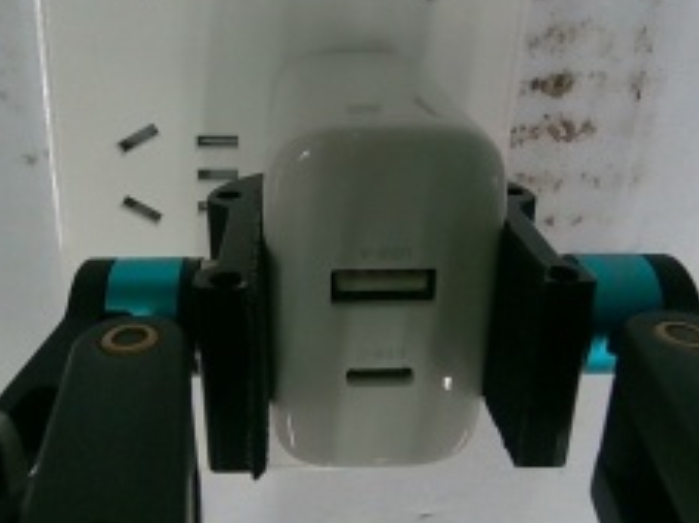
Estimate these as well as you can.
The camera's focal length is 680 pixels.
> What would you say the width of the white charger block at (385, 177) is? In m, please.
The span of the white charger block at (385, 177) from edge to edge is 0.030 metres.
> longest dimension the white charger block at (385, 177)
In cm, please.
The longest measurement of the white charger block at (385, 177) is around 6.8 centimetres.
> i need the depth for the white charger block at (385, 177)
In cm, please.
The camera sees the white charger block at (385, 177) at a depth of 8.5 centimetres.
